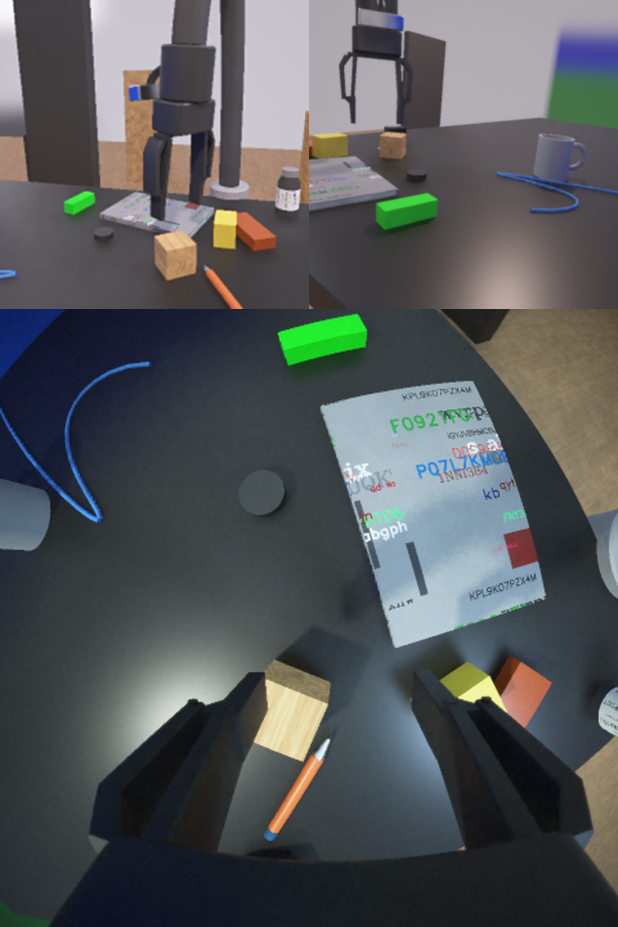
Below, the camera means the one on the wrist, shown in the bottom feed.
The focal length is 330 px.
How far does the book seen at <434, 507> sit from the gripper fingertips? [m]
0.144 m

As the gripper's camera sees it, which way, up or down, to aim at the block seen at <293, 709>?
Down

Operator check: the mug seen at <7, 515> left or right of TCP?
Left

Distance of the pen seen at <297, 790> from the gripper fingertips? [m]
0.129 m

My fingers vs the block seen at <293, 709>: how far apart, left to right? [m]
0.029 m left

